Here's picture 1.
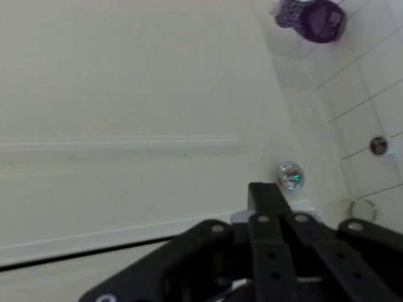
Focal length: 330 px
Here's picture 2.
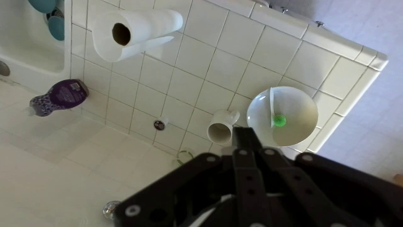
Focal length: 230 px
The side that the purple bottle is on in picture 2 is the left.
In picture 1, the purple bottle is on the right.
